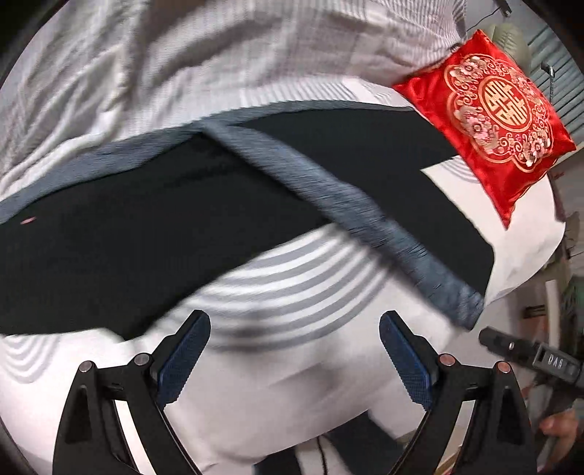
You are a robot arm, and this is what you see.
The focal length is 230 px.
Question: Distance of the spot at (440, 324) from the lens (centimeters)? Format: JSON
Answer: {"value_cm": 21.3}

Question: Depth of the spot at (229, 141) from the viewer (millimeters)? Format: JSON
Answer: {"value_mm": 208}

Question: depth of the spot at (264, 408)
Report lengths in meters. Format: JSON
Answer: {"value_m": 0.158}

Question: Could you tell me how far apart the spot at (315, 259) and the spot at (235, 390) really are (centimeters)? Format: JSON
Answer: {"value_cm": 13.3}

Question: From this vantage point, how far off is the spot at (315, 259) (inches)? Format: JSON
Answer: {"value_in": 7.9}

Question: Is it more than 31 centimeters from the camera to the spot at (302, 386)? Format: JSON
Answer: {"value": false}

